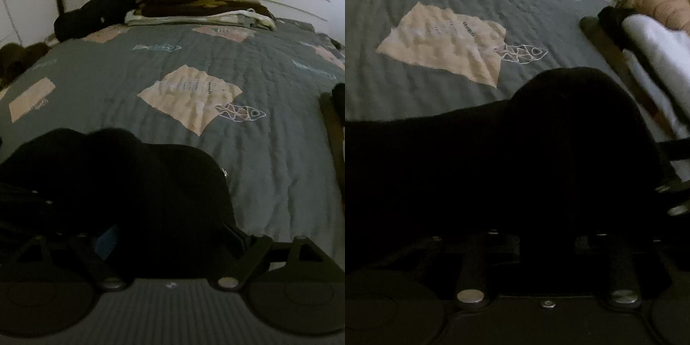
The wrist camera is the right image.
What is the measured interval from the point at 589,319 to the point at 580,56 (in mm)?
481

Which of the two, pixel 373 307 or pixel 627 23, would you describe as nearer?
pixel 373 307

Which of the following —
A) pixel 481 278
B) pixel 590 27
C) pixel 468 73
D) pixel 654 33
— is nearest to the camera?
pixel 481 278

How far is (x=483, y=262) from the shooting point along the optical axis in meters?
0.08

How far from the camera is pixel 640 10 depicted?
1003mm

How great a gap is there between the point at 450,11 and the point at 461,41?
109mm

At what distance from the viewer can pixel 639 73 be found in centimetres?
43.2

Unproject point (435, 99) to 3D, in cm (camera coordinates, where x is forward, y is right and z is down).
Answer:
(28.8, -9.8, -8.4)

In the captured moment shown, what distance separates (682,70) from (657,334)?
0.47m

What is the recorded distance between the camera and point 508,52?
380 millimetres

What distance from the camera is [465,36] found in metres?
0.37

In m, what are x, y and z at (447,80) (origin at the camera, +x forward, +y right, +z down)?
(0.311, -0.091, -0.116)

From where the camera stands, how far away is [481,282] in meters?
0.07

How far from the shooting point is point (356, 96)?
0.25m

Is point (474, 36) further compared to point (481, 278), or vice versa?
point (474, 36)

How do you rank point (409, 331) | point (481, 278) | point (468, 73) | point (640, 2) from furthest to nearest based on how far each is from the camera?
point (640, 2) > point (468, 73) > point (481, 278) > point (409, 331)

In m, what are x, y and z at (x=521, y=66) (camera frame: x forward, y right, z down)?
(0.370, 0.004, -0.159)

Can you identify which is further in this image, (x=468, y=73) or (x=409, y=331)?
(x=468, y=73)

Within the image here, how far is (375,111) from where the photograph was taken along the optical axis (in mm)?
252

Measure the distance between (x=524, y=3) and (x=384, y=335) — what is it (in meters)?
0.63

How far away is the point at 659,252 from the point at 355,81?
338 millimetres

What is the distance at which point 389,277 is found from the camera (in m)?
0.07

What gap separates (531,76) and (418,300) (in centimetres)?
35.3
